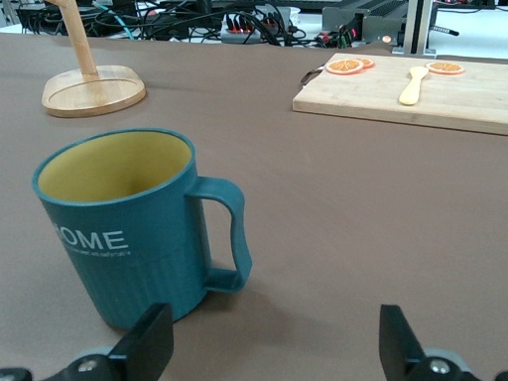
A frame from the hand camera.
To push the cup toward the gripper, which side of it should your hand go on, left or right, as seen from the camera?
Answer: left
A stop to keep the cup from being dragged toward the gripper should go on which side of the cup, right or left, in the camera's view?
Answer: right
